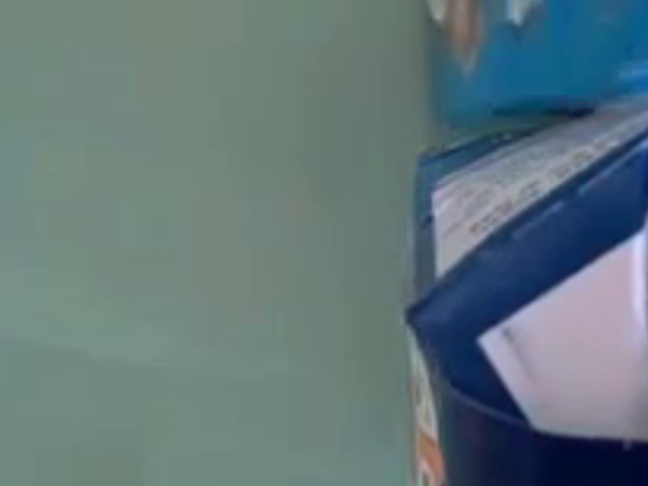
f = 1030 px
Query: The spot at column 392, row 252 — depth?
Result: Relative to the camera, the spot at column 392, row 252 sits at a depth of 21.0 centimeters.
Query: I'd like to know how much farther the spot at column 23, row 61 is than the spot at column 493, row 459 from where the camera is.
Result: From the viewpoint, the spot at column 23, row 61 is farther than the spot at column 493, row 459 by approximately 14.6 centimeters.
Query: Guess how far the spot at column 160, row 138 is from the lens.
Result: The camera sees the spot at column 160, row 138 at a depth of 21.0 centimeters.
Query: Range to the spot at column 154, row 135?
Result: From the look of it, the spot at column 154, row 135 is 21.0 centimeters from the camera.
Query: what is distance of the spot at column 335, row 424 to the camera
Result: The range from the camera to the spot at column 335, row 424 is 21.3 centimeters.
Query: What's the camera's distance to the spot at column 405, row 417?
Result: The z-distance from the camera to the spot at column 405, row 417 is 21.3 centimeters.
